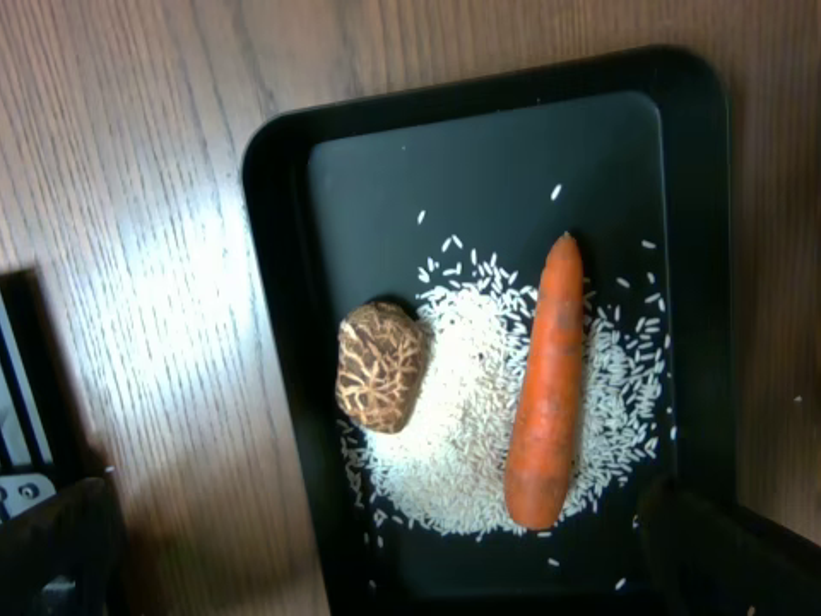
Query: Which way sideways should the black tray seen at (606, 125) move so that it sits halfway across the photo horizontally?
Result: Left
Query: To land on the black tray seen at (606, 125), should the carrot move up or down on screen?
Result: Up
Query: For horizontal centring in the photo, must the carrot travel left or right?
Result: Left
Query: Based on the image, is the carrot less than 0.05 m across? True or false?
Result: True
